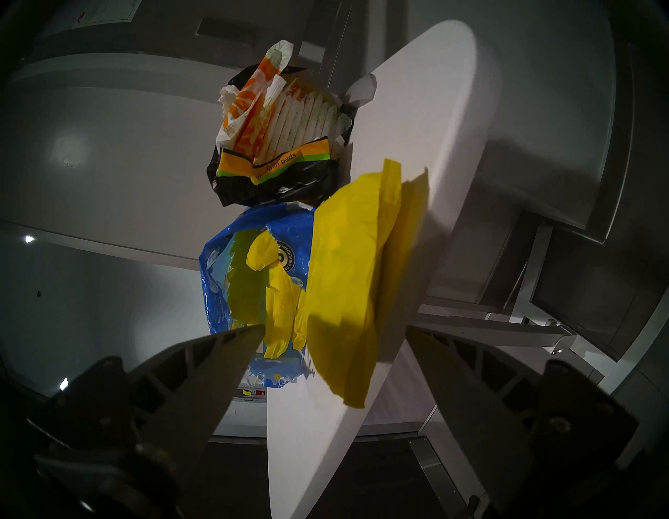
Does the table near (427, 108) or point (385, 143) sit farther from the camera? point (385, 143)
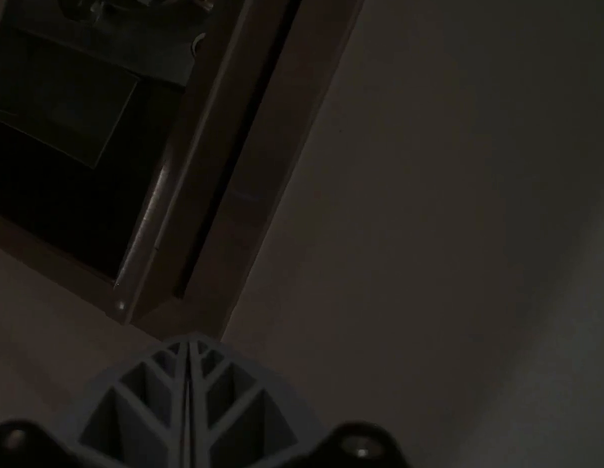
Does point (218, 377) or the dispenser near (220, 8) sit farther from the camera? the dispenser near (220, 8)
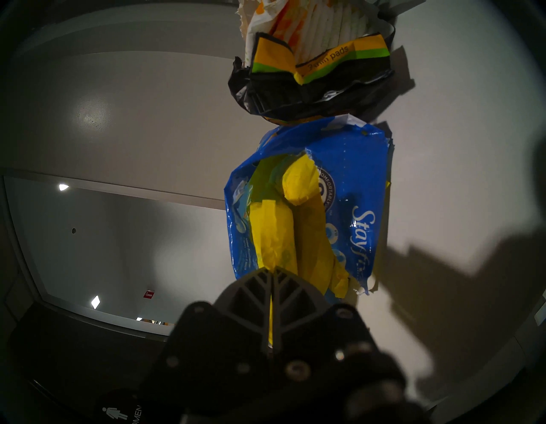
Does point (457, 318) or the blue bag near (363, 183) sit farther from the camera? the blue bag near (363, 183)
